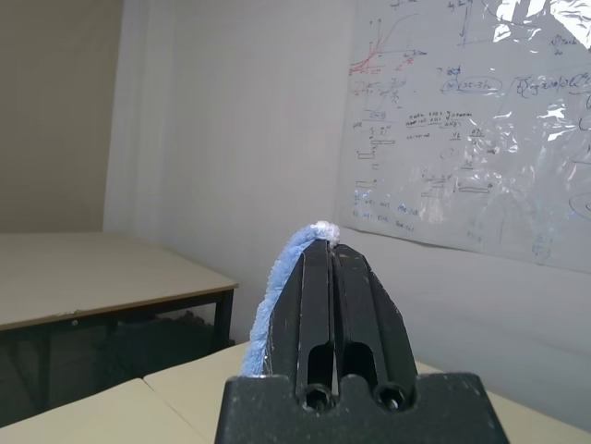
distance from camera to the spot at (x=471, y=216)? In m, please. 1.034 metres
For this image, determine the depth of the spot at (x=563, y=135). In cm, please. 89.5 centimetres
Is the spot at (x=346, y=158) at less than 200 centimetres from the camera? yes
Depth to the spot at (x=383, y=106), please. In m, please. 1.186 metres
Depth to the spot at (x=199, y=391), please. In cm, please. 73.4 centimetres
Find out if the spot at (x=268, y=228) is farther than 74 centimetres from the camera yes
